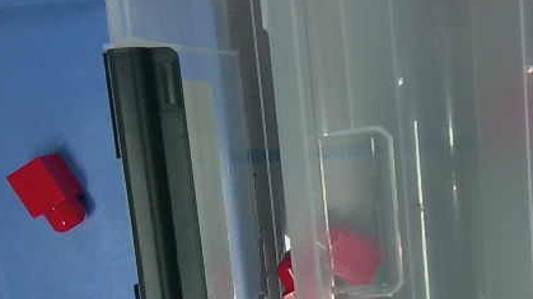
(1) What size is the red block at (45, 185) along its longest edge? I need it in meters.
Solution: 0.057 meters.
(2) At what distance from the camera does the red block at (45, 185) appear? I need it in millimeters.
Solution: 442 millimeters.
